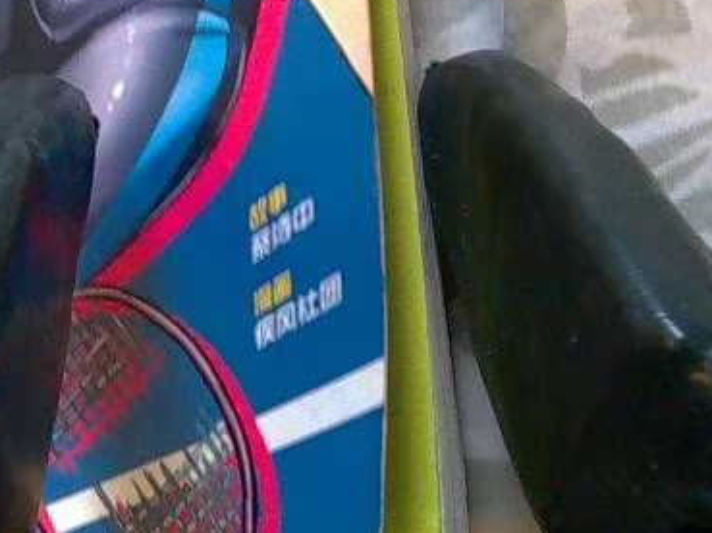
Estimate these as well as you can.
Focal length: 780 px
which is deeper pixel column 622, row 209 or pixel column 361, row 269
Answer in a sentence. -> Of pixel column 622, row 209 and pixel column 361, row 269, the more distant from the viewpoint is pixel column 361, row 269.
Camera-to-pixel column 284, row 294 range? Answer in a sentence. -> In camera coordinates, pixel column 284, row 294 has a depth of 9.9 cm.
Is the distance from the camera to pixel column 78, row 31 smaller than the distance from the camera to pixel column 475, row 315? -> no
Determine the distance from pixel column 78, row 31 to pixel column 440, row 452. Answer in a sentence. -> A straight line from pixel column 78, row 31 to pixel column 440, row 452 would be 8.1 cm long.
How far are pixel column 284, row 294 and pixel column 128, row 80 from each other? Answer in a sentence. -> The Euclidean distance from pixel column 284, row 294 to pixel column 128, row 80 measures 4.1 cm.
What's the z-distance of pixel column 440, row 452 from the camera? Answer in a sentence. -> Pixel column 440, row 452 is at a depth of 9.5 cm.
Looking at this photo, what's the depth of pixel column 128, row 80? Answer in a sentence. -> Seen from the camera, pixel column 128, row 80 lies at a depth of 10.9 cm.
